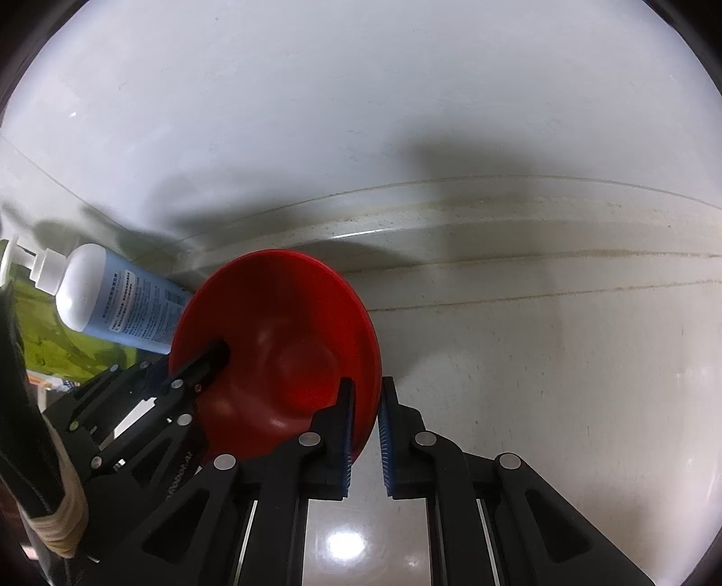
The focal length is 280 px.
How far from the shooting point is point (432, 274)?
17.4 centimetres

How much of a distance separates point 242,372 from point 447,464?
127mm

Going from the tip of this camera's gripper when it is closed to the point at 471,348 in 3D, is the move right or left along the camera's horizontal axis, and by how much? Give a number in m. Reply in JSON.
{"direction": "right", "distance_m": 0.061}

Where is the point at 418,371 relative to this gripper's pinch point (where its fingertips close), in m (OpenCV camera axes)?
(0.030, -0.001, 0.029)

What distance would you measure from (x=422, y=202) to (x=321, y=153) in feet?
0.21

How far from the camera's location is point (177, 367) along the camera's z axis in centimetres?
12.0

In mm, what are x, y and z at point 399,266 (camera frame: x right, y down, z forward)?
(22, -29, 181)

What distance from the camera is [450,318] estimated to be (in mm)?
163

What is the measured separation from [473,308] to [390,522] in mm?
142

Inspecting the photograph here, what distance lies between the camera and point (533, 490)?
0.161ft

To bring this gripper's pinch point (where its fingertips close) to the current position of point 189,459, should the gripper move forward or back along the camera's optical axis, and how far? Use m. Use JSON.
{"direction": "back", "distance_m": 0.058}

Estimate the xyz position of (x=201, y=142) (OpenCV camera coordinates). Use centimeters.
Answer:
(-8.6, -8.8, 10.7)

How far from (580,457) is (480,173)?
7.14 inches

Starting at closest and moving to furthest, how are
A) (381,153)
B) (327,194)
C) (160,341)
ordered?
(381,153) → (327,194) → (160,341)

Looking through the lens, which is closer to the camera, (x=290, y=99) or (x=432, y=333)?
(x=290, y=99)

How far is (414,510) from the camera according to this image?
13.0cm

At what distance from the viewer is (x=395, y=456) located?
0.228 ft

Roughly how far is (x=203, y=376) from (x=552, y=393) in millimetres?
193

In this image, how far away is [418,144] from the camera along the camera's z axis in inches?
4.73

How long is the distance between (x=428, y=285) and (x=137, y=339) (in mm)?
217

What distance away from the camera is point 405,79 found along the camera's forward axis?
85 millimetres

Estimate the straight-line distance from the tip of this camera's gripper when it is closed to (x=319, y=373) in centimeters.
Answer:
3.5

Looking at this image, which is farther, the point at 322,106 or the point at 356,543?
the point at 356,543

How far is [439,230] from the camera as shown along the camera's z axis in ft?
0.50

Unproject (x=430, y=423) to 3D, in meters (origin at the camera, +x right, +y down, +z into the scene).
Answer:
(0.037, 0.065, 0.147)

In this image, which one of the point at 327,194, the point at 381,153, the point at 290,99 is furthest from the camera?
the point at 327,194

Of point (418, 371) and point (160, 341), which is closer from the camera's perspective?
point (418, 371)
